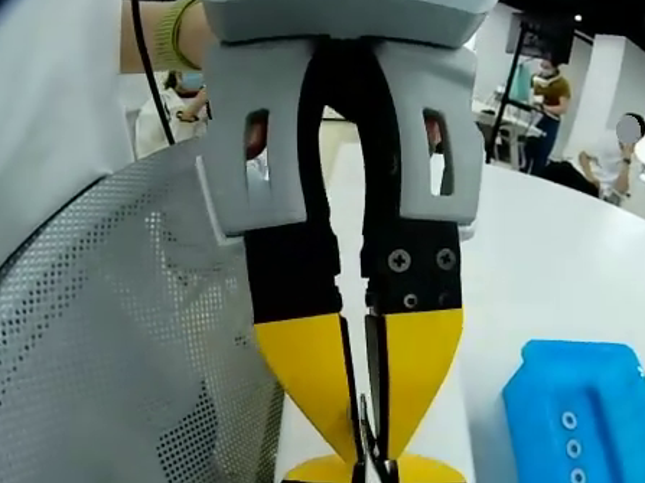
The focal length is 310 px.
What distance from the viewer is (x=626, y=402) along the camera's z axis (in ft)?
0.382

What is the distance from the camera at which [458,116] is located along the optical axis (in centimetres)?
7.5

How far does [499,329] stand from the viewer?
226 mm

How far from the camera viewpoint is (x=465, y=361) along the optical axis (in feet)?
0.658

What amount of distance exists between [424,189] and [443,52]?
0.164 ft

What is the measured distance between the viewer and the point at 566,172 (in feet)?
4.981

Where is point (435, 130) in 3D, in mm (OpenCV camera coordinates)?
(30, -33, 79)

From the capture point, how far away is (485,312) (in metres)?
0.243

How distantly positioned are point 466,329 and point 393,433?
192mm

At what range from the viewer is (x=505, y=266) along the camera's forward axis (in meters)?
0.302

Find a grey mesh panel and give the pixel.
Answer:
(95, 368)

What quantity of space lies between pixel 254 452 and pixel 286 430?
0.107 ft

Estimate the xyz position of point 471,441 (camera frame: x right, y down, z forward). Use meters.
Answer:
(0.092, 0.126, 0.146)

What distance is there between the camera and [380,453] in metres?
0.071

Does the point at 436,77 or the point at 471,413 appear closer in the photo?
the point at 436,77

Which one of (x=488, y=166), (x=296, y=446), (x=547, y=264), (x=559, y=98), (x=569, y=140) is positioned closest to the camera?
(x=296, y=446)

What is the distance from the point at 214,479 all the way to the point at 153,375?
77 millimetres

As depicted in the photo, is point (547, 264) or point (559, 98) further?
point (559, 98)
